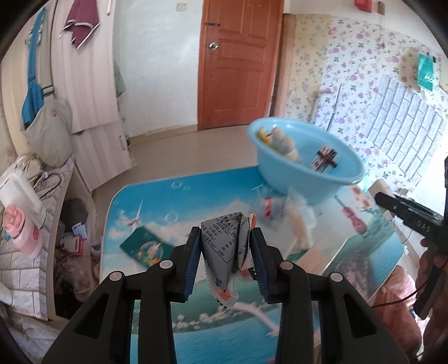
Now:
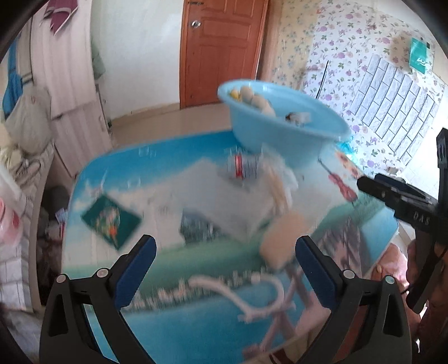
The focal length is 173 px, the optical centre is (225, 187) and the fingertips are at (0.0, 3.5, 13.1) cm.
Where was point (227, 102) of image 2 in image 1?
[255, 143]
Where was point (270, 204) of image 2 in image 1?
[293, 241]
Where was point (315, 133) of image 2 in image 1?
[334, 179]
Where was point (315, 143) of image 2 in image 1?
[334, 186]
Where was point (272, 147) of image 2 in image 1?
[297, 190]
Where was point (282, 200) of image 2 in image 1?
[303, 238]
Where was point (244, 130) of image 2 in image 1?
[270, 170]
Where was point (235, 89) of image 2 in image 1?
[263, 128]
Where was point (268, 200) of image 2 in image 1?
[292, 238]
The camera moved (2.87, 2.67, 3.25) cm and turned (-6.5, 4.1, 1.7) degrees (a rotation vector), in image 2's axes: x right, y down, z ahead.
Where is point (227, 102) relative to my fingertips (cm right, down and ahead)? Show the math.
In image 1: (255, 143)
Lens distortion: too large to triangulate
Depth by eye ≈ 21.9 cm
Right of the camera ≈ 0.4 cm
Down from the camera ≈ -11.9 cm
Offset = (right, down, depth) - fingertips = (0.4, -11.9, 21.9) - (0.0, 3.5, 13.1) = (0.4, -15.4, 8.8) cm
Between the fingers? no
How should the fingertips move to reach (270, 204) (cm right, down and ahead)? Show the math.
In image 1: (293, 241)
Lens distortion: too large to triangulate
Depth by eye ≈ 18.5 cm
Right of the camera ≈ 5.0 cm
Down from the camera ≈ 1.8 cm
Offset = (right, down, depth) - fingertips = (5.0, 1.8, 18.5) - (0.0, 3.5, 13.1) = (5.0, -1.7, 5.4) cm
Between the fingers? no
